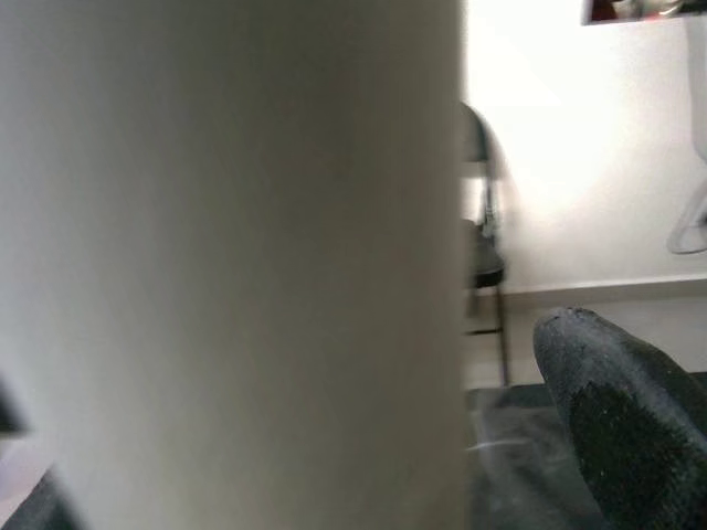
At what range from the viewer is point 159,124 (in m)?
0.047

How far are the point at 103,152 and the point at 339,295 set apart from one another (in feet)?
0.115

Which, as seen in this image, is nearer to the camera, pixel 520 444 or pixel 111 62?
pixel 111 62

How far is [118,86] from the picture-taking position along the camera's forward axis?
0.048m

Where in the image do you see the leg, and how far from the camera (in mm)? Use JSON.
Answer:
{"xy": [232, 254], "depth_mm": 51}

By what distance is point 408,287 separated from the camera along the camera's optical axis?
4.7cm

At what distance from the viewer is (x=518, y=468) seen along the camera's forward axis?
241 mm

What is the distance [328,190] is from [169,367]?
0.026m

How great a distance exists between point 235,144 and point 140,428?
32 millimetres

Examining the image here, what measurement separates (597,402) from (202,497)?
0.055m

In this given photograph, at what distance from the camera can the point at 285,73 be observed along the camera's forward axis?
0.129 feet

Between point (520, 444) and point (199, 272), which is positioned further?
point (520, 444)

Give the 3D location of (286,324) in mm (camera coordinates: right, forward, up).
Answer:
(-8, 52, -7)

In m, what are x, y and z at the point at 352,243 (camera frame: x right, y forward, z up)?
(0.000, 0.046, 0.002)

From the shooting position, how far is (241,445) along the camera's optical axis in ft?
0.180

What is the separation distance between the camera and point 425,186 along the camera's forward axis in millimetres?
44

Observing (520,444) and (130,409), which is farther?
(520,444)

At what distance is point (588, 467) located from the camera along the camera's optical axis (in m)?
0.070
